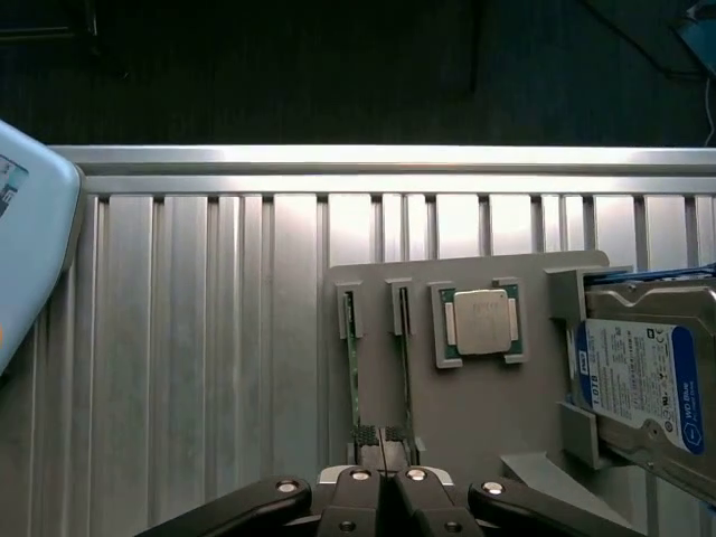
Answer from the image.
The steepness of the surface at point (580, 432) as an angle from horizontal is 89°.
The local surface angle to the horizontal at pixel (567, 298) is 89°.
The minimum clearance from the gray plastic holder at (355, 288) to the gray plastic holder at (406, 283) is 1.6 cm.
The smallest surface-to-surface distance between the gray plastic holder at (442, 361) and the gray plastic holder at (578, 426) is 7.4 cm.
